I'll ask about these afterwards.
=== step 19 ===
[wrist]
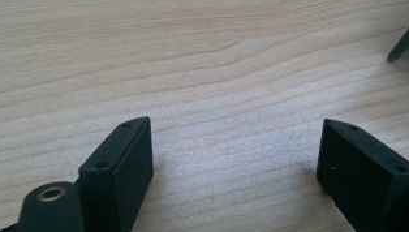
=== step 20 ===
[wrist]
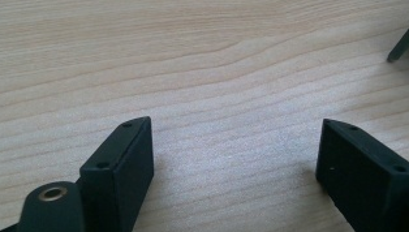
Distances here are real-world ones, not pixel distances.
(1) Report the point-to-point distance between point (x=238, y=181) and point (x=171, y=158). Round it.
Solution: About 1 inch.
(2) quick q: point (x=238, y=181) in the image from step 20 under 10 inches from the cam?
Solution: yes
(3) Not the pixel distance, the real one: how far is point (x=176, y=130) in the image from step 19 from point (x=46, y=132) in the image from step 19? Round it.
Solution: 2 inches
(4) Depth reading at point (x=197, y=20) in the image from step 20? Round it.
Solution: Depth: 6 inches.
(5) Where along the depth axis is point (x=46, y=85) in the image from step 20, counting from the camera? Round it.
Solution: About 5 inches from the camera.
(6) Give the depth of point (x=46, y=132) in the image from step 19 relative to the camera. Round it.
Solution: Roughly 5 inches from the viewpoint.
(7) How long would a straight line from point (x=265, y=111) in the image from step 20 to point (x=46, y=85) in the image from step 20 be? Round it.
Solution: ~4 inches
